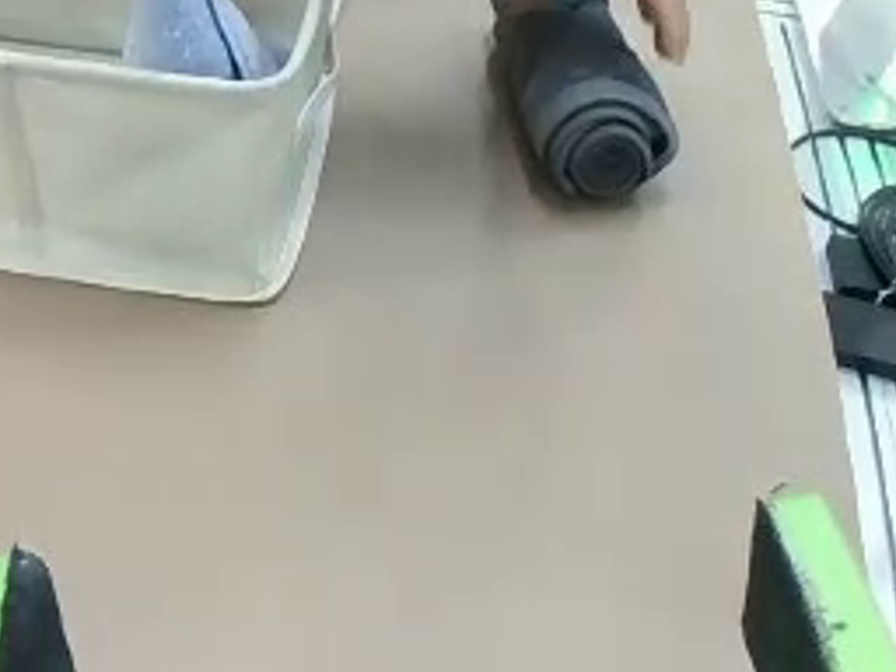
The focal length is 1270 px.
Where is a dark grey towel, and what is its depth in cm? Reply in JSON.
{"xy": [593, 110], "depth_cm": 70.2}
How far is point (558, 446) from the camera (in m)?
0.60
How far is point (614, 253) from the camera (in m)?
0.71
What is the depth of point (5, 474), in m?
0.57
